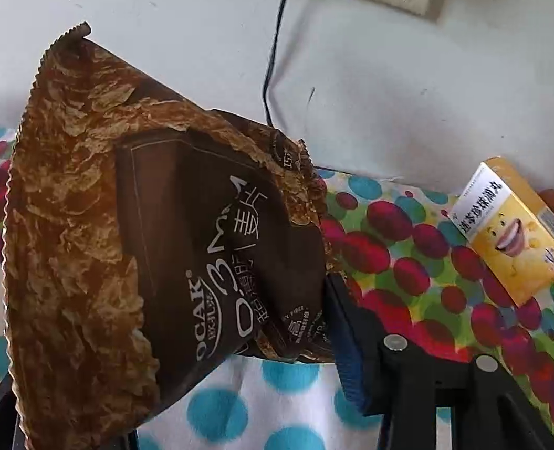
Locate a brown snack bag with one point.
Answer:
[133,252]

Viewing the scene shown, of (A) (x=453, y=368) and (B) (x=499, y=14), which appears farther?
(B) (x=499, y=14)

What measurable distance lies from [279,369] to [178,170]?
101 mm

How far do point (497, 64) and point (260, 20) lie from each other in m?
0.152

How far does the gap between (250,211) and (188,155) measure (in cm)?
2.6

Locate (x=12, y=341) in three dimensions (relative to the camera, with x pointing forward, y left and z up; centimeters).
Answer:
(3.5, 4.0, -1.9)

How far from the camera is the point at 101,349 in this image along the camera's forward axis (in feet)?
0.161

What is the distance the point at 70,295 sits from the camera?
4.9 cm

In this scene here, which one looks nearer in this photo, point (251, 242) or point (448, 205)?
point (251, 242)

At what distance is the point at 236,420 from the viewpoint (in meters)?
0.117

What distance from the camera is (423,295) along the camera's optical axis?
170mm

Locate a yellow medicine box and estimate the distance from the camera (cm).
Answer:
[516, 230], 16.6 cm

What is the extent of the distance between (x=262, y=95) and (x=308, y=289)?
0.134 m

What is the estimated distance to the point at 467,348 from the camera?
15.0 cm

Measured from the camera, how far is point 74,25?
0.490 feet

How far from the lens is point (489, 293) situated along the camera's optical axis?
176 millimetres

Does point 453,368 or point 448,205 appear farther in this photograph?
point 448,205

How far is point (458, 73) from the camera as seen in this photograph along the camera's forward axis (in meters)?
0.163

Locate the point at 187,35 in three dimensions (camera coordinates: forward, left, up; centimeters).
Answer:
(16.0, 5.1, 10.9)
